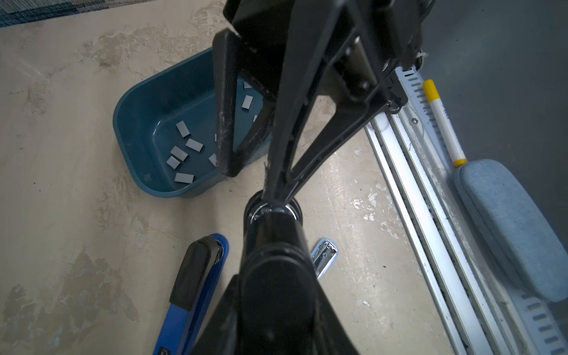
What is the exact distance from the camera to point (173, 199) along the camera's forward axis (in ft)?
0.956

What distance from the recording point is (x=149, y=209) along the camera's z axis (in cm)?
28.8

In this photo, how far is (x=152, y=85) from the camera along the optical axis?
0.279 meters

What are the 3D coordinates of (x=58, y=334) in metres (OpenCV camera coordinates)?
(-0.262, 0.188, 0.243)

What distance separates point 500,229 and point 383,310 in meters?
0.167

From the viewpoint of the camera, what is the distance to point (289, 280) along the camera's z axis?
0.212 feet

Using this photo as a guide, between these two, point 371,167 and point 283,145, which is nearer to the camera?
point 283,145

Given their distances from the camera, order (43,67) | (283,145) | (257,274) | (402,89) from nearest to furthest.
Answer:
(257,274)
(283,145)
(402,89)
(43,67)

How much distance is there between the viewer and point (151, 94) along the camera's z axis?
286 mm

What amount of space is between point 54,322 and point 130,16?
50.2 centimetres

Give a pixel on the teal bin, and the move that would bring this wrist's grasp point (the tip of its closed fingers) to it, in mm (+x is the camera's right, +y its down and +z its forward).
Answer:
(138,101), offset (-188, -142, 186)

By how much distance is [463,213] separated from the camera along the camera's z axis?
0.279m

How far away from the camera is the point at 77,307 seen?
25.1 centimetres

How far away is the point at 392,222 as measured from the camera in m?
0.278

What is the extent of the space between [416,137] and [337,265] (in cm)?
22.5

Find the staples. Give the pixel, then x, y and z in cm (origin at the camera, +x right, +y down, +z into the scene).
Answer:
(194, 144), at (-12.1, -3.8, 30.7)

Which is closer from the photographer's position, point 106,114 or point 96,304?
point 96,304

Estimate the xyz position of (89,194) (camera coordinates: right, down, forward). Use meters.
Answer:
(-0.272, 0.032, 0.296)
